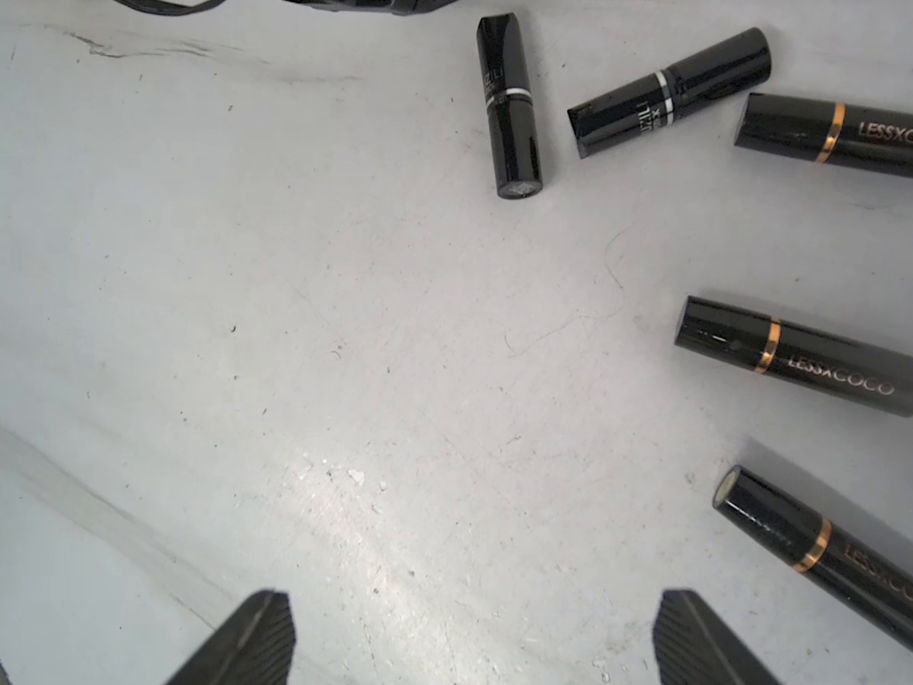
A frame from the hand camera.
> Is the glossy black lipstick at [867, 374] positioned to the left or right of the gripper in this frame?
right
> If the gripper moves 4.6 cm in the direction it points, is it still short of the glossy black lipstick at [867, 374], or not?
yes
